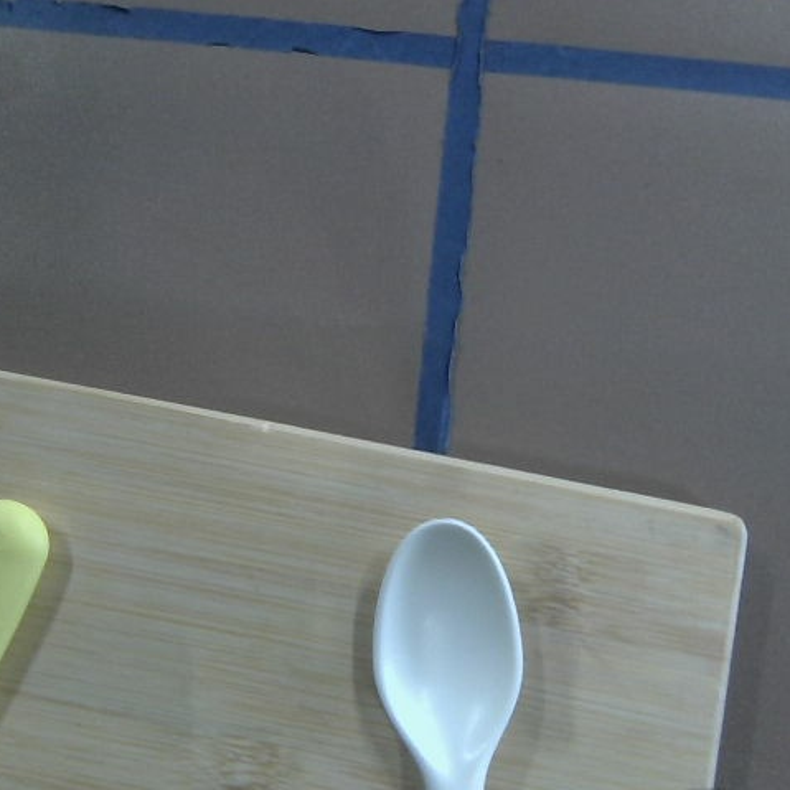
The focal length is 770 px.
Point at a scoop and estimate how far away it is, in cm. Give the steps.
Location: (449, 653)
Edges: (373, 654), (521, 654)
Span in pixels = 521 − 373 = 148 px
True span ≈ 3.3 cm
Depth = focal length × true span / span in pixels = 770 × 3.3 / 148 = 17.2 cm
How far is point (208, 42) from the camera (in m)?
0.217
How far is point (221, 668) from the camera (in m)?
0.179
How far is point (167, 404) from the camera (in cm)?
18.9
